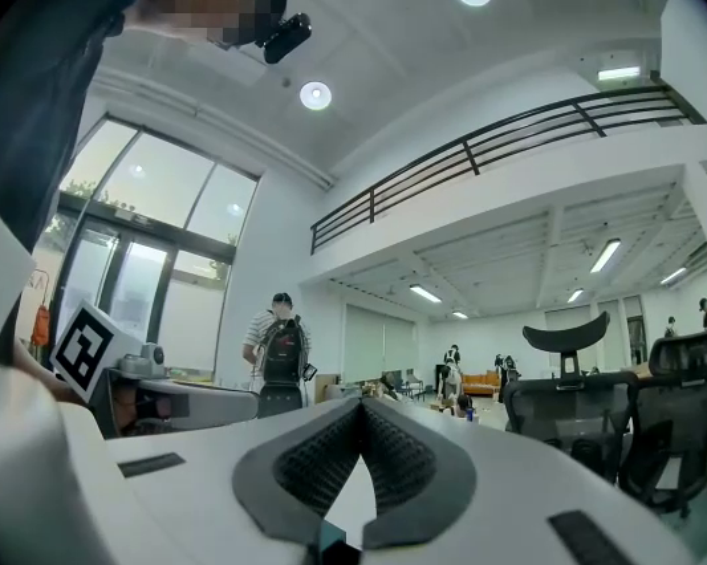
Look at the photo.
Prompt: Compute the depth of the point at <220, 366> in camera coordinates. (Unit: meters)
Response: ~2.36m

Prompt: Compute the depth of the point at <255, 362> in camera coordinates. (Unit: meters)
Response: ~1.38m

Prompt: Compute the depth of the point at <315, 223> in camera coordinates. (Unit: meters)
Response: ~3.83m

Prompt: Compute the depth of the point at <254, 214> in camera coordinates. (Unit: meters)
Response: ~3.14m

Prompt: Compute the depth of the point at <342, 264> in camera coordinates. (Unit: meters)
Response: ~2.82m

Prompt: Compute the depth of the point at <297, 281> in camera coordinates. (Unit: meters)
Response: ~3.48m

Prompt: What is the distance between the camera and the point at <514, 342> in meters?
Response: ~4.31m

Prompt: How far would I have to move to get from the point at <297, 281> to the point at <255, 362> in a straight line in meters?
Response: ~2.20m

